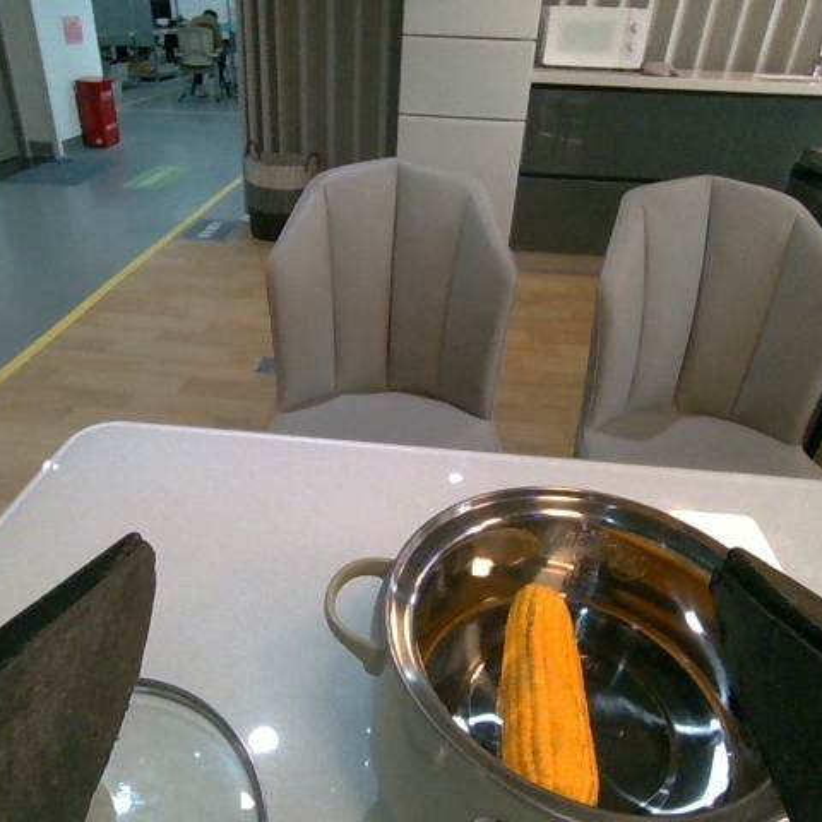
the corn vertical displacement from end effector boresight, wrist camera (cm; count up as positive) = -26
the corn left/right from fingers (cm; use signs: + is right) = +9
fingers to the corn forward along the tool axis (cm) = 18
